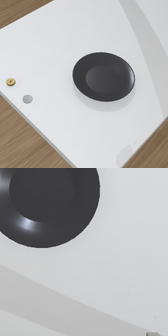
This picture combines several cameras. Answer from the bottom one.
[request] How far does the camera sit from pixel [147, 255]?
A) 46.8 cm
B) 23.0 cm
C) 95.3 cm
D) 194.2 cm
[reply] A
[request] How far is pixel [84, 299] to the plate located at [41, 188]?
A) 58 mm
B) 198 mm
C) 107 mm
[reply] B
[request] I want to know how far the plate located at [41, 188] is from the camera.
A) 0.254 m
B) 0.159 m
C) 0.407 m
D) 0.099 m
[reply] C
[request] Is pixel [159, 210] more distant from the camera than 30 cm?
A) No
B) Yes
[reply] B
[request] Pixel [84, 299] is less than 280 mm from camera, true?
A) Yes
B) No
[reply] B
